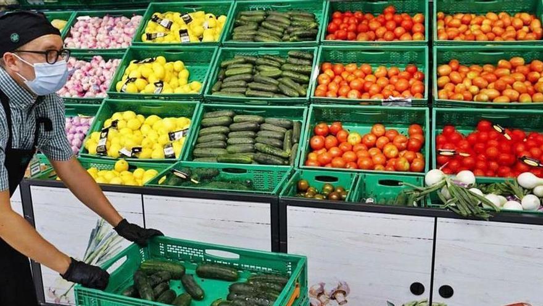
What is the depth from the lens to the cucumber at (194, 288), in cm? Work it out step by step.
Edge pixels: (183, 275), (201, 300)
True size parallel to the image plane ≈ 13.8 cm
Size in pixels = √((201 − 183)² + (300 − 275)²) = 31 px
Focal length ≈ 510 px
Distance = focal length × true size ÷ size in pixels = 510 × 13.8 ÷ 31 = 227.0 cm
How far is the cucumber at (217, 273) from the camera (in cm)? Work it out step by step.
Edge pixels: (195, 269), (239, 275)
True size parallel to the image plane ≈ 20.1 cm
Size in pixels = √((239 − 195)² + (275 − 269)²) = 44 px
Distance = focal length × true size ÷ size in pixels = 510 × 20.1 ÷ 44 = 233.0 cm
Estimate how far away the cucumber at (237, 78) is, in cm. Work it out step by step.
Edge pixels: (223, 79), (252, 77)
True size parallel to the image plane ≈ 27.6 cm
Size in pixels = √((252 − 223)² + (79 − 77)²) = 29 px
Distance = focal length × true size ÷ size in pixels = 510 × 27.6 ÷ 29 = 485.4 cm
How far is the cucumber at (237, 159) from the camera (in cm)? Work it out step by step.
Edge pixels: (216, 158), (252, 159)
True size parallel to the image plane ≈ 29.4 cm
Size in pixels = √((252 − 216)² + (159 − 158)²) = 36 px
Distance = focal length × true size ÷ size in pixels = 510 × 29.4 ÷ 36 = 416.5 cm
